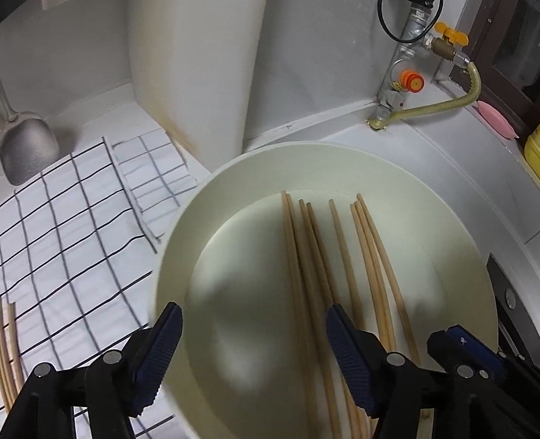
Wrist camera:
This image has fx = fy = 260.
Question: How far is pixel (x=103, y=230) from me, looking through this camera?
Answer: ~228 mm

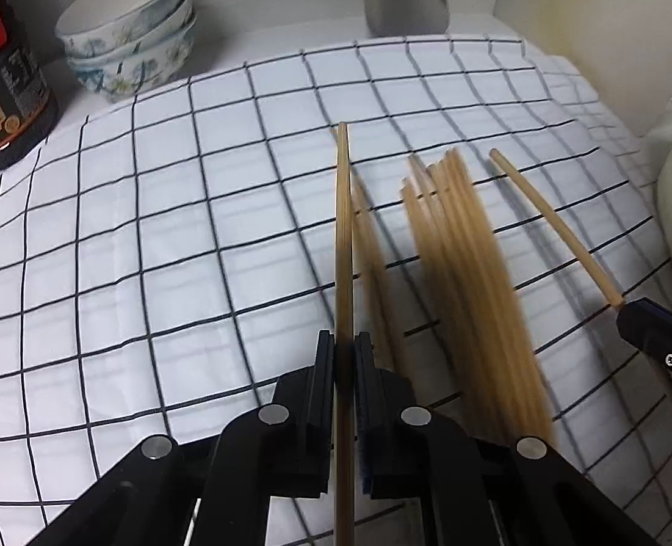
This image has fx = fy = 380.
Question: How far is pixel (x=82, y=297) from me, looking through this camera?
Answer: ~183 mm

